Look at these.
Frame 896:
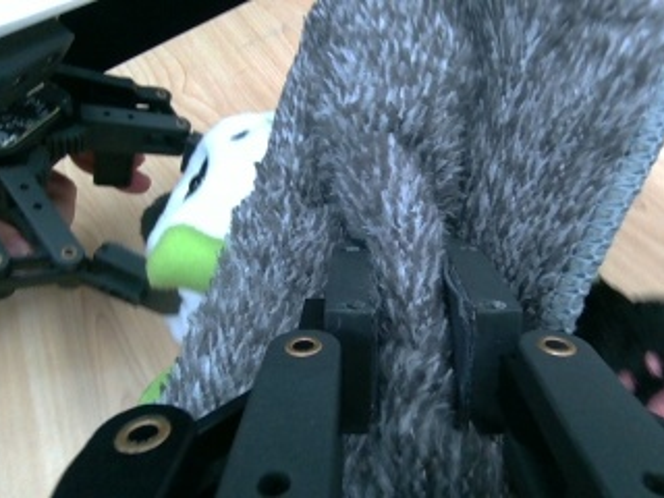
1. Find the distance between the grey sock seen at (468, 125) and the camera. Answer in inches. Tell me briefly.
Around 4.4 in.
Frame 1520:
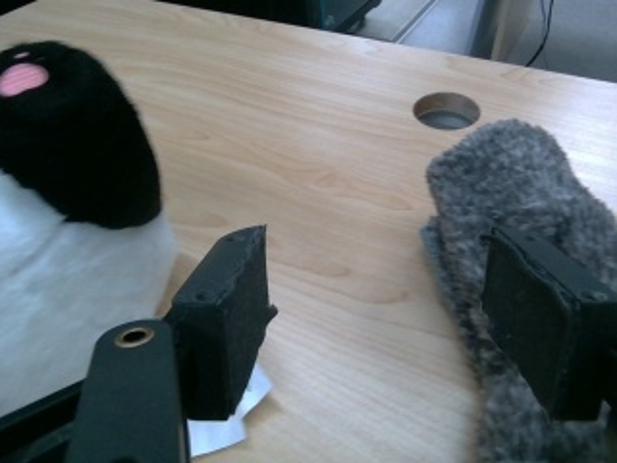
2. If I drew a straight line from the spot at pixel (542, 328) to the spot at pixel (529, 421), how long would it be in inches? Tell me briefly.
3.5 in
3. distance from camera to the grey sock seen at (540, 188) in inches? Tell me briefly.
Approximately 6.3 in.
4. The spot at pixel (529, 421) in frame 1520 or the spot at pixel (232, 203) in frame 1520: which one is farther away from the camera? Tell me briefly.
The spot at pixel (232, 203) in frame 1520 is farther.
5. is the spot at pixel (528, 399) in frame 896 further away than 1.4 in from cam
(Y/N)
Y
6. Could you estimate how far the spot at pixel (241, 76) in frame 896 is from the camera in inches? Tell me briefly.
15.2 in.
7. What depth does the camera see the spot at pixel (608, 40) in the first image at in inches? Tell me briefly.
I'd say 3.4 in.
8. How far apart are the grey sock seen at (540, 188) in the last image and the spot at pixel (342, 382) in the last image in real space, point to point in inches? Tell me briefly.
I'd say 4.6 in.
